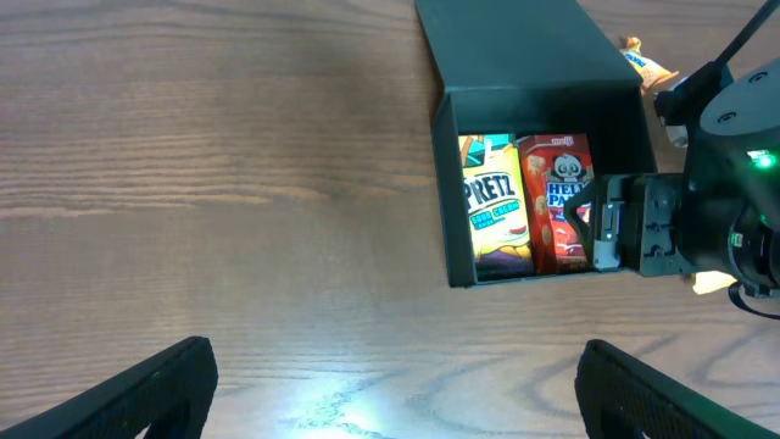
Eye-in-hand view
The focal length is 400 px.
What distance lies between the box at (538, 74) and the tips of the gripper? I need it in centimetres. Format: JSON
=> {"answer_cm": 36.9}
